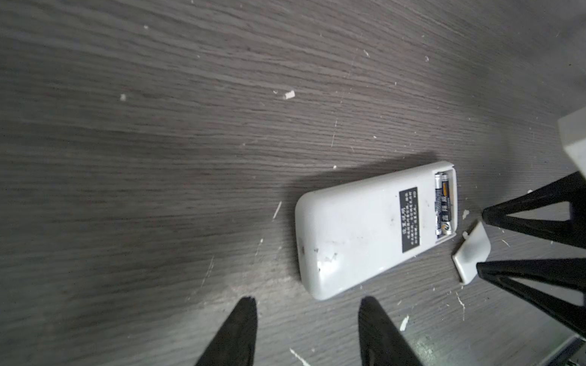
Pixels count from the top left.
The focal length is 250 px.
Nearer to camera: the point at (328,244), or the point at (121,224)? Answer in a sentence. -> Of the two, the point at (328,244) and the point at (121,224), the one nearest the camera is the point at (121,224).
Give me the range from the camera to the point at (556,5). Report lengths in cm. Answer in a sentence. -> The estimated depth of the point at (556,5) from the camera is 28.6 centimeters.
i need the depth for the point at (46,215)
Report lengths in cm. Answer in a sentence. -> The distance from the camera to the point at (46,215) is 9.3 centimeters.
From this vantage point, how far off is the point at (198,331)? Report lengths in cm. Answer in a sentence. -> Seen from the camera, the point at (198,331) lies at a depth of 12.2 centimeters.
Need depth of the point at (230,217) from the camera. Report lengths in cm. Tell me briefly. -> The point at (230,217) is at a depth of 12.3 centimeters.
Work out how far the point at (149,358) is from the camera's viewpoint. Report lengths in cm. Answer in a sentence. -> The distance from the camera to the point at (149,358) comes out to 11.3 centimeters.
